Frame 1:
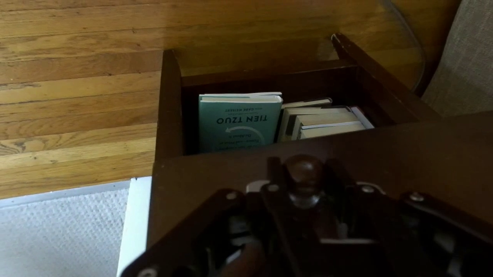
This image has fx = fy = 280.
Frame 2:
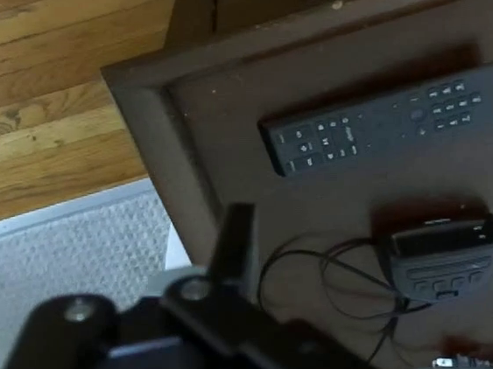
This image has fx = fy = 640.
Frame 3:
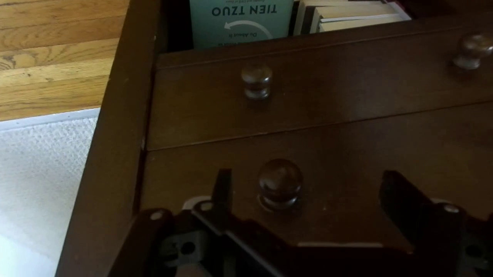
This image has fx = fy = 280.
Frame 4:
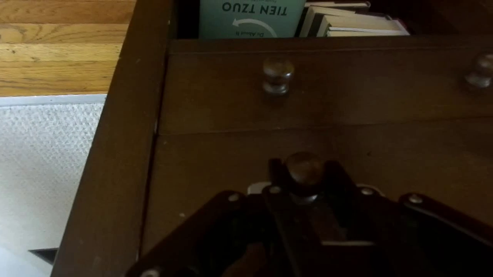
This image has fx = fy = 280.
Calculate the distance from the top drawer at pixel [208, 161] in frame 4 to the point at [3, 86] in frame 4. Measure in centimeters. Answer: 89.7
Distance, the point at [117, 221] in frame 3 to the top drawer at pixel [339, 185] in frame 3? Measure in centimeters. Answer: 14.3
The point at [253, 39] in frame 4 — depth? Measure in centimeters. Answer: 28.8
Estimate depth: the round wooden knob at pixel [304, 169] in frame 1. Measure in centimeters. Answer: 16.2
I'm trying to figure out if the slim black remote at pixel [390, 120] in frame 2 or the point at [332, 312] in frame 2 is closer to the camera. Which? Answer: slim black remote at pixel [390, 120] in frame 2
